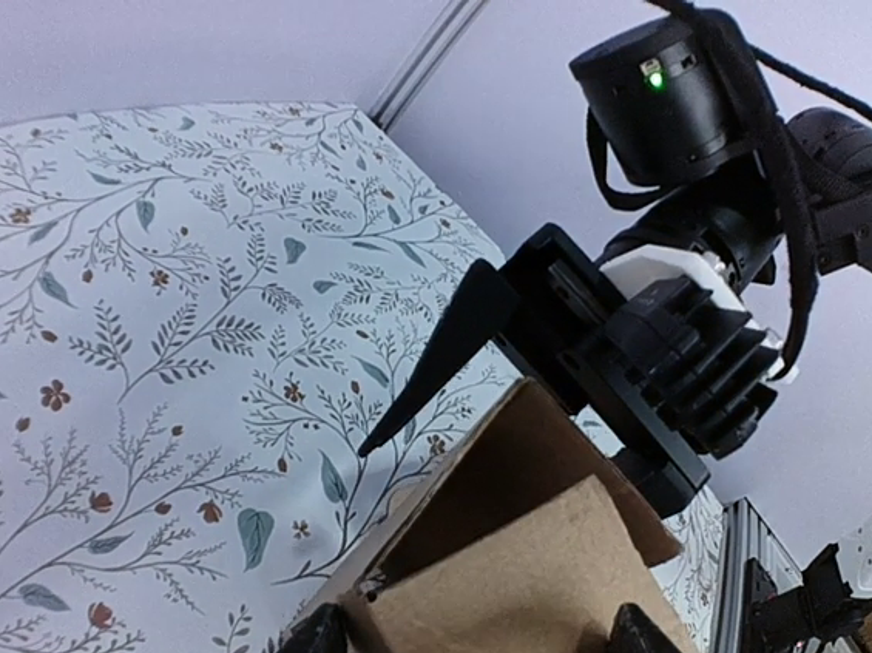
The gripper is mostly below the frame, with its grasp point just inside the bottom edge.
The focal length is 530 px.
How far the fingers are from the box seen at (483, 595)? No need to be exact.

1 cm

